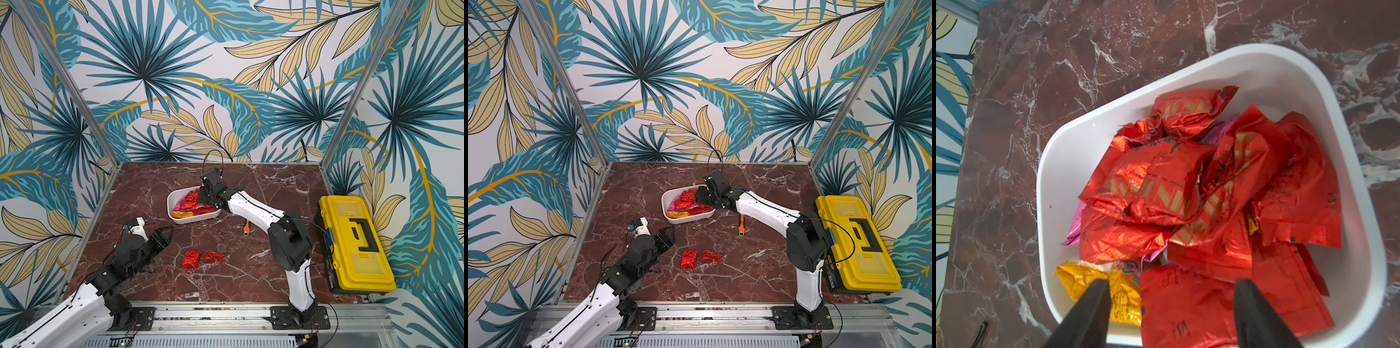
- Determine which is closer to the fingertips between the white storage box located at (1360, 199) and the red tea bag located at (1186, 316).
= red tea bag
